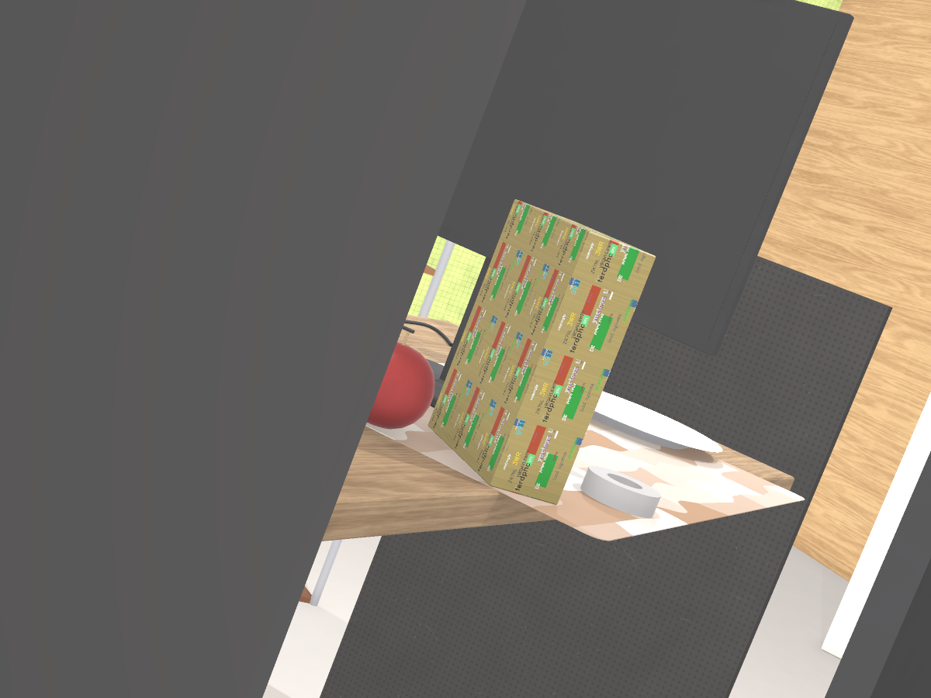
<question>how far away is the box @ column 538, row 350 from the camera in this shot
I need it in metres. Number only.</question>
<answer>1.13</answer>
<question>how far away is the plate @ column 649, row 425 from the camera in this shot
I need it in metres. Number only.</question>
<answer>1.80</answer>
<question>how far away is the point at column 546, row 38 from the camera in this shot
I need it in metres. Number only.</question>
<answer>1.46</answer>
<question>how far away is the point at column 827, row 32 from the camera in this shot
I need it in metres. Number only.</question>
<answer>1.28</answer>
